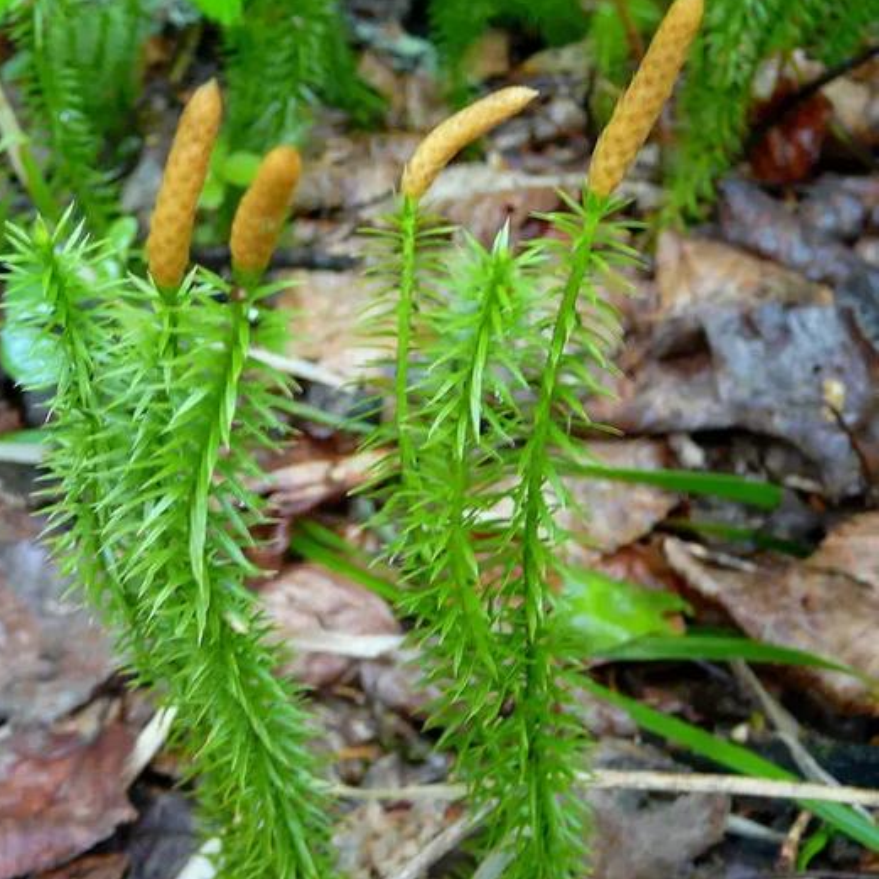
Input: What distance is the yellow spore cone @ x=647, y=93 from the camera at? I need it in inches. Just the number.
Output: 8.2
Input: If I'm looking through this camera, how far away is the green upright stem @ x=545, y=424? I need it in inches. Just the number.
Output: 9.0
